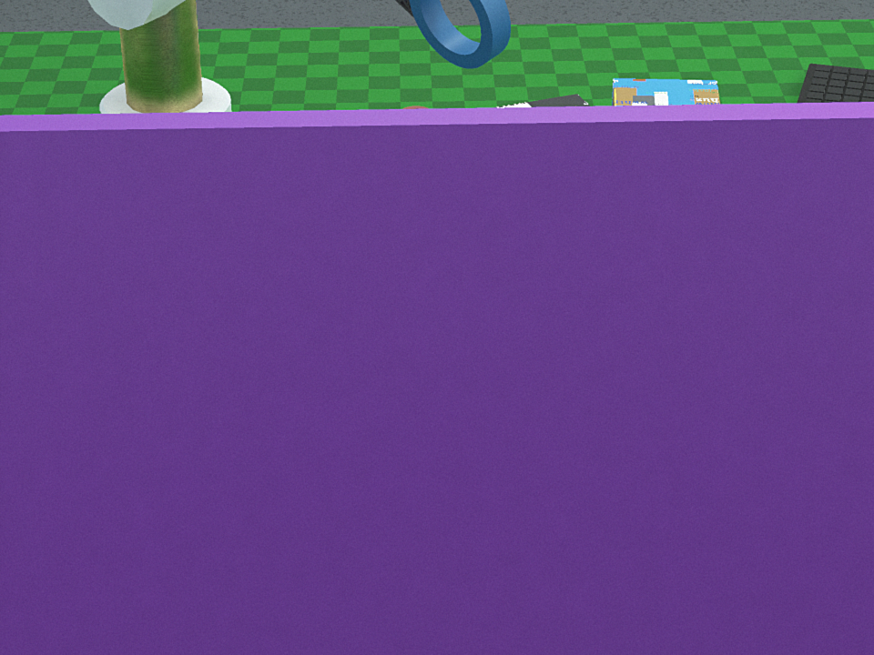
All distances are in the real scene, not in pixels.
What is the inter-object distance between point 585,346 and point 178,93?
99.1cm

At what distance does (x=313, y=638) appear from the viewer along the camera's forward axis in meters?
1.19

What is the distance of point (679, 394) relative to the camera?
110.5 centimetres

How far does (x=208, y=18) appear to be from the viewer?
13.395 ft

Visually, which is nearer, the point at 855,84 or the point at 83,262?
the point at 83,262

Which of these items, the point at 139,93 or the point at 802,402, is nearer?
the point at 802,402

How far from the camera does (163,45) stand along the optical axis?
1.95m

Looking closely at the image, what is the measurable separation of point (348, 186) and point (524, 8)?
315.8 cm

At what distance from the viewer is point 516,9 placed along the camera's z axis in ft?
13.50

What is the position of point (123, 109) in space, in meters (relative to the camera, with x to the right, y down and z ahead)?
(-0.326, -0.227, 1.998)

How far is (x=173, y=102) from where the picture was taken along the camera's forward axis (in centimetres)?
198.2

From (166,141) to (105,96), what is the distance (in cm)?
104.2

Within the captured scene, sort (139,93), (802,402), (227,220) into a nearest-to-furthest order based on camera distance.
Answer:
1. (227,220)
2. (802,402)
3. (139,93)

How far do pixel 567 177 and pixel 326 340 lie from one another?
0.545 ft

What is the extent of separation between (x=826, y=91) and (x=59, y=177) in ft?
4.05

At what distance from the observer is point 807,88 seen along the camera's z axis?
2.08m

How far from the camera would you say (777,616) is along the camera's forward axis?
119.2 cm

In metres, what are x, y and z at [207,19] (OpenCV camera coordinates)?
(-0.488, -0.654, 4.078)

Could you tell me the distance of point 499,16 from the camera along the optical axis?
1702 mm

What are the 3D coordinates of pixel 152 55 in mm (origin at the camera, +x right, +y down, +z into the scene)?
(-289, -277, 1952)

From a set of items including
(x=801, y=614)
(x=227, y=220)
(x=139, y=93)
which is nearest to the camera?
(x=227, y=220)

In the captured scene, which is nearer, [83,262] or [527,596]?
[83,262]

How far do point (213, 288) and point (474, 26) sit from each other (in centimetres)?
126.9
